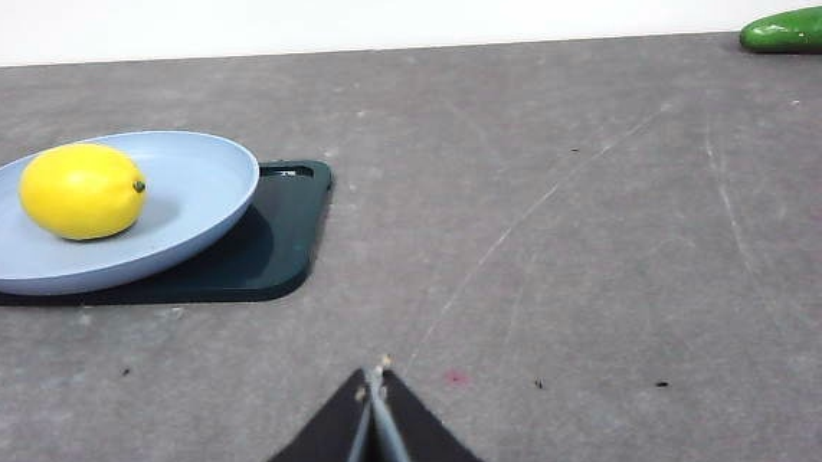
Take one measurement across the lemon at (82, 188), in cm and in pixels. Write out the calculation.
Real size ≈ 5.8 cm
Opposite edges: (82, 143), (82, 239)
Apparent size = 239 - 143 = 96 px
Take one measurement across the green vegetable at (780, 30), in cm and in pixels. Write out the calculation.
Real size ≈ 3.7 cm
Opposite edges: (780, 13), (780, 52)
Apparent size = 52 - 13 = 39 px
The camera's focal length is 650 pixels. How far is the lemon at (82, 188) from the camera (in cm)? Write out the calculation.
Distance from the camera = focal length × real size / apparent size = 650 × 5.8 / 96 = 39.3 cm
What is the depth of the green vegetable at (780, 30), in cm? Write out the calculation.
Distance from the camera = focal length × real size / apparent size = 650 × 3.7 / 39 = 61.7 cm
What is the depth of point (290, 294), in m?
0.364
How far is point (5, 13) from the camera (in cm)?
75.9
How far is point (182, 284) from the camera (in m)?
0.367
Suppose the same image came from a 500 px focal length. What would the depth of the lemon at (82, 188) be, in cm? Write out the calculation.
Distance from the camera = focal length × real size / apparent size = 500 × 5.8 / 96 = 30.2 cm
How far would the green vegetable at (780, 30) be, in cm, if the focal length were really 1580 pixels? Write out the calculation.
Distance from the camera = focal length × real size / apparent size = 1580 × 3.7 / 39 = 149.9 cm
